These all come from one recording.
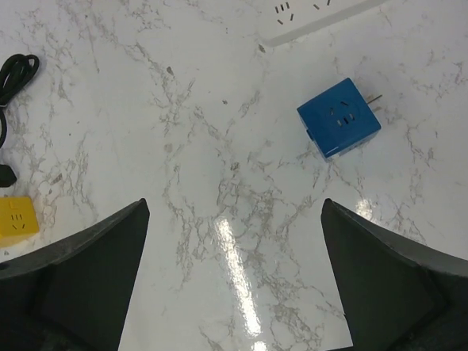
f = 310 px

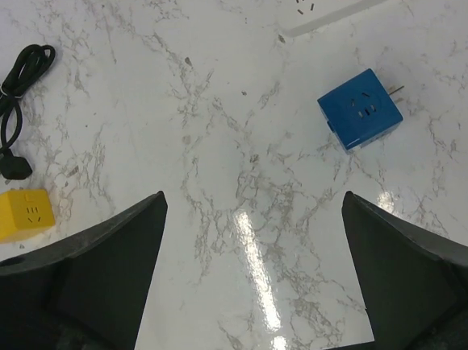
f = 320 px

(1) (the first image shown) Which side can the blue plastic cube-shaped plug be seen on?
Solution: Right.
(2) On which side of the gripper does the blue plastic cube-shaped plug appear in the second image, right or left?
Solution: Right.
